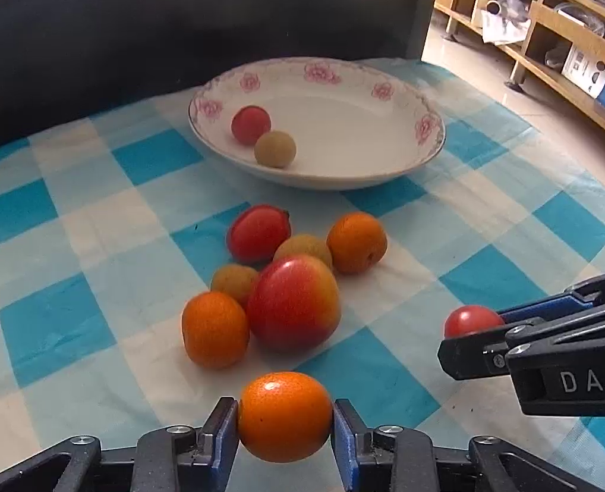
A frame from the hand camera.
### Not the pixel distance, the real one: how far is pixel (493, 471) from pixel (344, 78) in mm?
About 337 mm.

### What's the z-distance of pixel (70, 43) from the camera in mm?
About 296 mm.

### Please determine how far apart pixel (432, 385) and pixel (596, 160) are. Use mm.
About 1094 mm.

